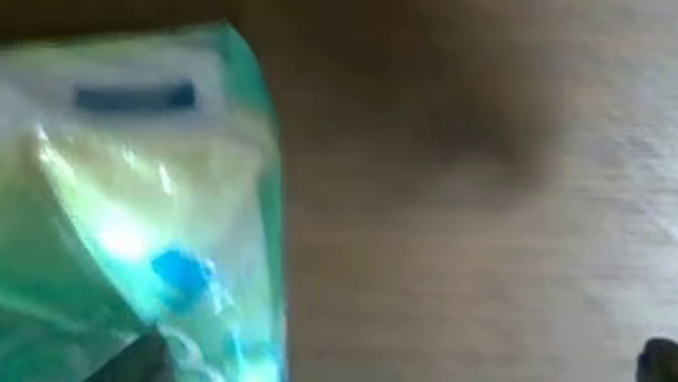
Q1. what depth is the spot at <421, 110> at
Give it in centimetres. Roughly is fine.
A1. 10 cm

Q2. what depth is the spot at <623, 363> at
Give it in centimetres. Roughly is fine.
A2. 12 cm

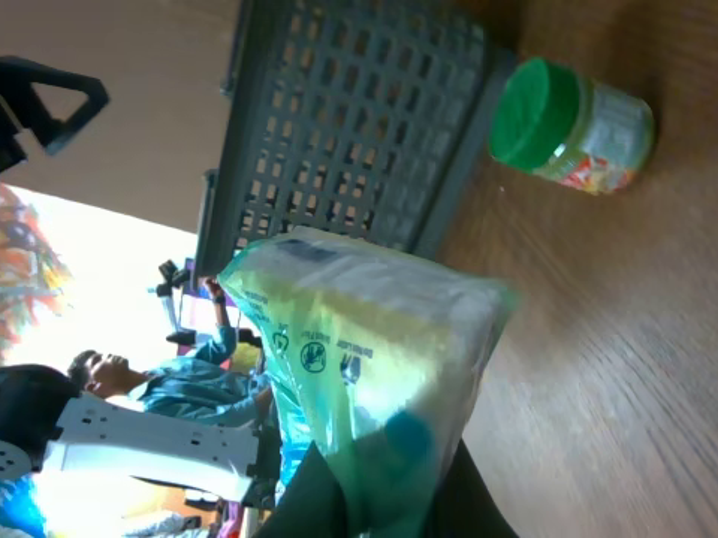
Q3. what depth is the spot at <450, 501> at
Give it in centimetres. Roughly is fine.
A3. 6 cm

Q4. what depth is the spot at <419, 489> at
Give it in centimetres. Roughly is fine.
A4. 6 cm

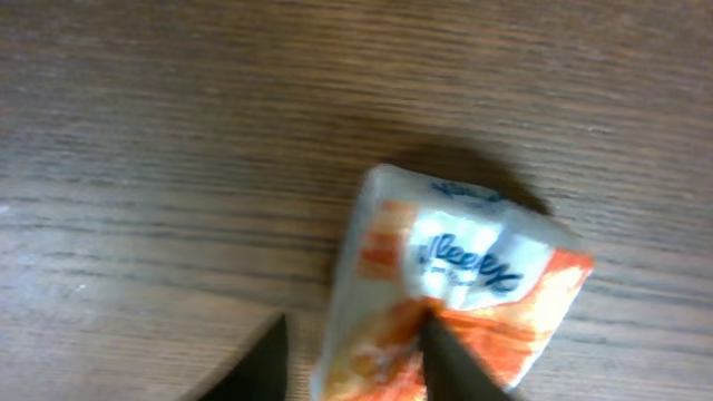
Q5. what depth is the spot at <187, 236> at
Give it in centimetres. Roughly is fine.
A5. 9 cm

Q6. what depth is the spot at <23, 156> at
Give it in centimetres. Roughly is fine.
A6. 8 cm

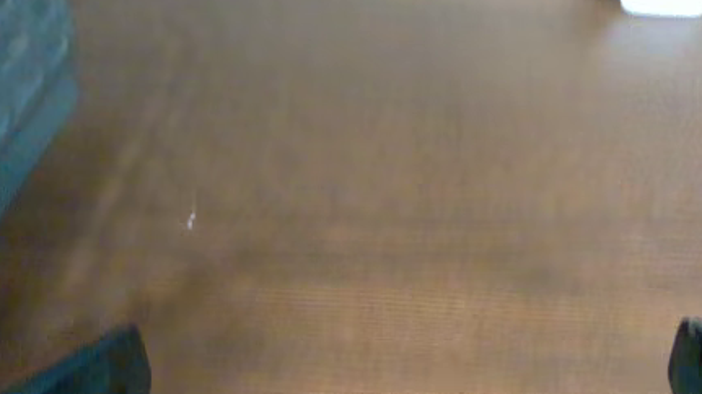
Q7. what depth is the spot at <611, 70> at
Give it in centimetres. Roughly is fine.
A7. 37 cm

Q8. what depth is the spot at <41, 218> at
Give it in centimetres. Roughly is fine.
A8. 29 cm

